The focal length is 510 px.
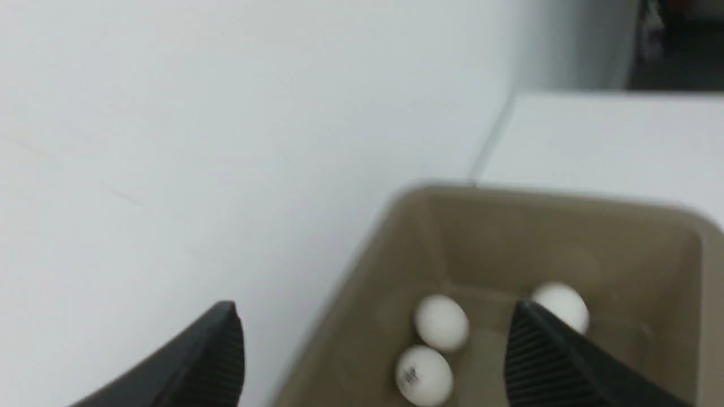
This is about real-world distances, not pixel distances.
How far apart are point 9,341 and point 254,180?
0.121 m

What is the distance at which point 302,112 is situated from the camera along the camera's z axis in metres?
0.281

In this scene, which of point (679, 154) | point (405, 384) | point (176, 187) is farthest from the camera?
point (679, 154)

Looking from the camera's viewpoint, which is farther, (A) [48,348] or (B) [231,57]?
(B) [231,57]

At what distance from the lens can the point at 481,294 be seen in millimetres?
439

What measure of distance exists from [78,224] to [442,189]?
0.271 m

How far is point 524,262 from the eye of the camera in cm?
40.7

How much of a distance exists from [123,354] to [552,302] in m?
0.299

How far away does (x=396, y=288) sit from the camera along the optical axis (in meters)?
0.373

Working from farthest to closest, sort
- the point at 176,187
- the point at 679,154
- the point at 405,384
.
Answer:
the point at 679,154 → the point at 405,384 → the point at 176,187

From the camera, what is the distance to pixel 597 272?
0.382 meters

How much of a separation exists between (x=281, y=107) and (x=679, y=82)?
2.307 meters

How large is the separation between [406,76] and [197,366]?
330mm

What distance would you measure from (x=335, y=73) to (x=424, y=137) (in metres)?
0.148

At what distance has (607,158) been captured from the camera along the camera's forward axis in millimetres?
540

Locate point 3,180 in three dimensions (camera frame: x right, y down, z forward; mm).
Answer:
(-113, -9, 160)

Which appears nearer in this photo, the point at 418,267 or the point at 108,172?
the point at 108,172

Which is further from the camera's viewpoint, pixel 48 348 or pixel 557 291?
pixel 557 291

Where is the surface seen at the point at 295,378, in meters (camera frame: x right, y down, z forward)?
(-0.041, 0.098, 0.299)

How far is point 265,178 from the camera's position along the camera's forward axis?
263 mm

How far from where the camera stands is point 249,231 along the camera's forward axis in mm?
258

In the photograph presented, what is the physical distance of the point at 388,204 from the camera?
1.286ft

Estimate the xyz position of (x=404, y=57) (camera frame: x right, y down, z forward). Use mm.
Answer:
(29, -113, 377)
